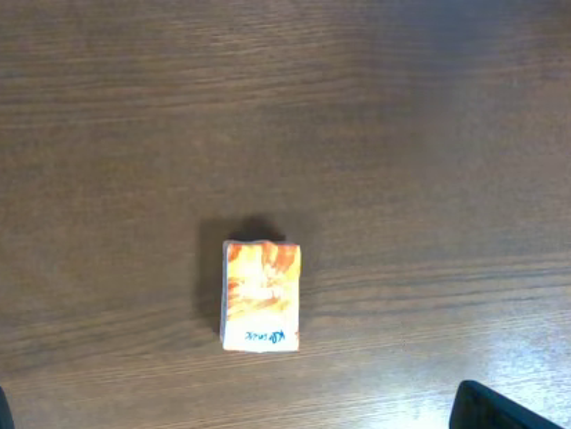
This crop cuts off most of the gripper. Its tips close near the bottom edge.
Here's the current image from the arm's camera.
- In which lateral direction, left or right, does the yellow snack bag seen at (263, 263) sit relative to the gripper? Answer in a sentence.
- Relative to the gripper, the yellow snack bag is on the right.
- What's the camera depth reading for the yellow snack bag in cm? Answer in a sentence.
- The picture puts the yellow snack bag at a depth of 30.6 cm.
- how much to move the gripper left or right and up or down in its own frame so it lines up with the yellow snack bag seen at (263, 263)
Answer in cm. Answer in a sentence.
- To center the yellow snack bag seen at (263, 263) on the tool axis, the gripper moves 1.9 cm to the right and 7.1 cm down.
